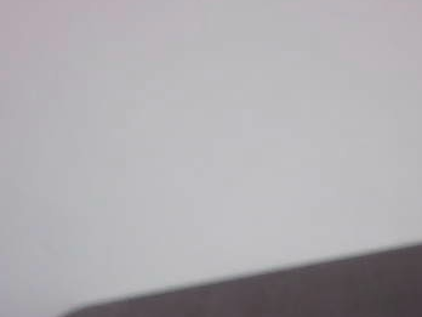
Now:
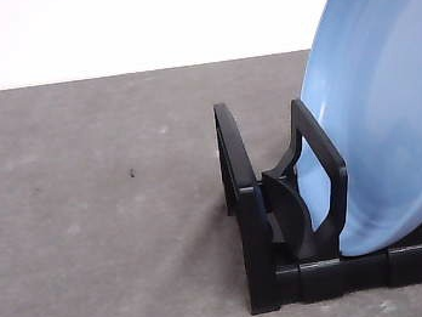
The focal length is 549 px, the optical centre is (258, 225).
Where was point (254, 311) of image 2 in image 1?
out of view
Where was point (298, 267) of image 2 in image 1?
out of view
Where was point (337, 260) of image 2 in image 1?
out of view
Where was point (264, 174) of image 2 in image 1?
out of view
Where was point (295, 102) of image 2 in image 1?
out of view
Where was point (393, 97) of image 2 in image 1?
out of view
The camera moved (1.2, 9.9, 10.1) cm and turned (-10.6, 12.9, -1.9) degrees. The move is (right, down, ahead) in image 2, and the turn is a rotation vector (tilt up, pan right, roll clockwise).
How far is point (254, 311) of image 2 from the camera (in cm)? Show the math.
In image 1: out of view, so can't triangulate
Estimated depth ≈ 30.3 cm
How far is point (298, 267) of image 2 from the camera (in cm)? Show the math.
In image 1: out of view, so can't triangulate
Estimated depth ≈ 30.0 cm
